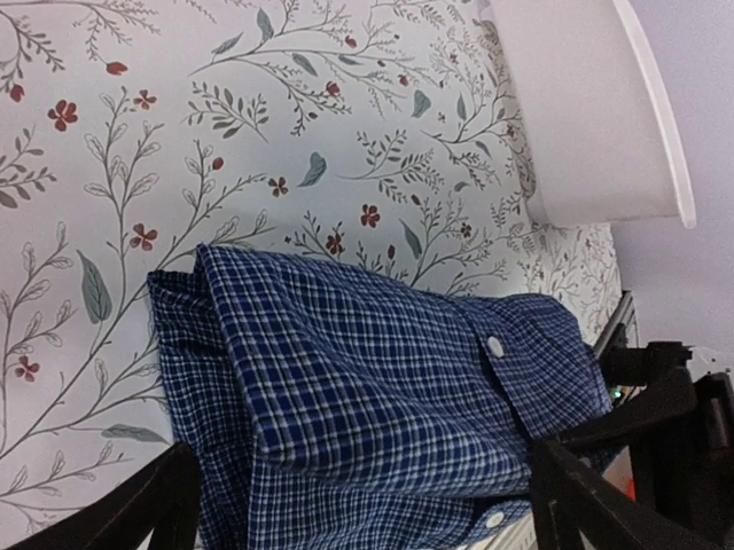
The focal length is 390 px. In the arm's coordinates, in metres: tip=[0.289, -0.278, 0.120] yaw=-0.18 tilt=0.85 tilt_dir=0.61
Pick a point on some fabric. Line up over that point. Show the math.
Fabric: at (356, 409)
Spot straight below the gripper: (311, 442)
Gap right in the picture ≈ 0.017 m
Gap up in the picture ≈ 0.009 m
Picture right, in the arm's axes = (cos(yaw), sin(yaw)) = (cos(-0.18), sin(-0.18)) = (0.984, -0.179)
Picture up, in the arm's axes = (-sin(yaw), cos(yaw)) = (0.179, 0.984)
Move = gap right * picture right + gap up * picture up = 0.017 * (0.984, -0.179) + 0.009 * (0.179, 0.984) = (0.018, 0.006) m
New position = tip + move = (0.289, -0.278) + (0.018, 0.006) = (0.307, -0.272) m
Length of the move = sqrt(0.018^2 + 0.006^2) = 0.019 m
Lined up to begin with (within 0.02 m)? 0.019 < 0.02, so yes
